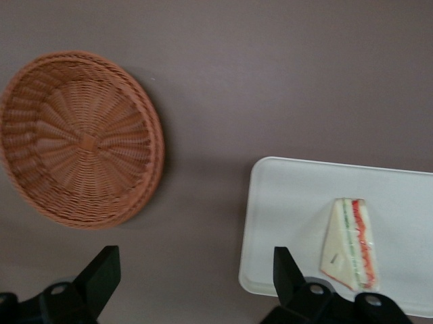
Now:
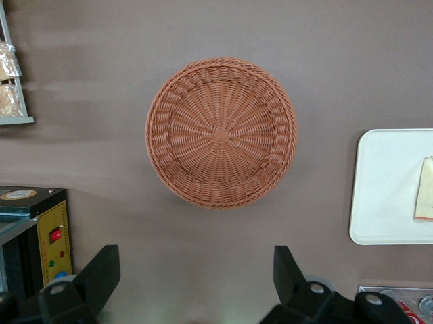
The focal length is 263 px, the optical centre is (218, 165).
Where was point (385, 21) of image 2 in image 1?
[289, 26]
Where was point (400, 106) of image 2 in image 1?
[307, 132]
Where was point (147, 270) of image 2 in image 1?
[15, 284]
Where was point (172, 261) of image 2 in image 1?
[42, 278]
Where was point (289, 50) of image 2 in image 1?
[173, 51]
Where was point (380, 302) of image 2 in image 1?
on the gripper
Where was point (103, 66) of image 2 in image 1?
out of view
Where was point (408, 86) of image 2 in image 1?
[317, 109]
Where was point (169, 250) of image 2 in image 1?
[39, 265]
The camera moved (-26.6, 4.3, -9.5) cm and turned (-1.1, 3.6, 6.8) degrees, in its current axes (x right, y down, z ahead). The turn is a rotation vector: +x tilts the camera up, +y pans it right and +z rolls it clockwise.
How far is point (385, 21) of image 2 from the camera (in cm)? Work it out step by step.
In image 1: (289, 26)
Lens distortion: small
With the camera's turn undone = (289, 26) rotated by (1.1, -3.6, -6.8) degrees = (255, 15)
Parallax in x = 255 − 385 = -130 px
Pixels from centre = 255 − 218 = 37 px
Depth = (focal length × move right − pixels from centre × move ahead) ÷ parallax = (263 × (-26.6) − 37 × (-9.5)) ÷ (-130) = (-6995.8 − (-351.5)) ÷ (-130) = -6644.3 ÷ (-130) = 51.1 cm
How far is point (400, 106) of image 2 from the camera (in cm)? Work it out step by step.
In image 1: (307, 132)
Lens distortion: small
With the camera's turn undone = (307, 132) rotated by (1.1, -3.6, -6.8) degrees = (284, 118)
Parallax in x = 284 − 400 = -116 px
Pixels from centre = 284 − 218 = 66 px
Depth = (focal length × move right − pixels from centre × move ahead) ÷ parallax = (263 × (-26.6) − 66 × (-9.5)) ÷ (-116) = (-6995.8 − (-627)) ÷ (-116) = -6368.8 ÷ (-116) = 54.9 cm
